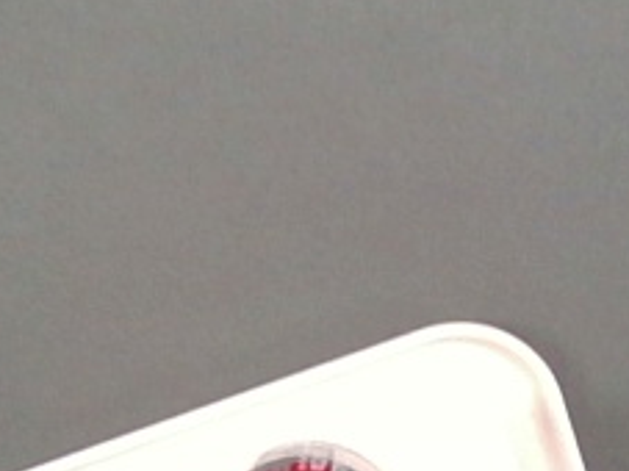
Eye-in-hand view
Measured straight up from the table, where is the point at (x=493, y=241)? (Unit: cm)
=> 0.0cm
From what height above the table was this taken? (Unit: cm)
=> 33.5cm
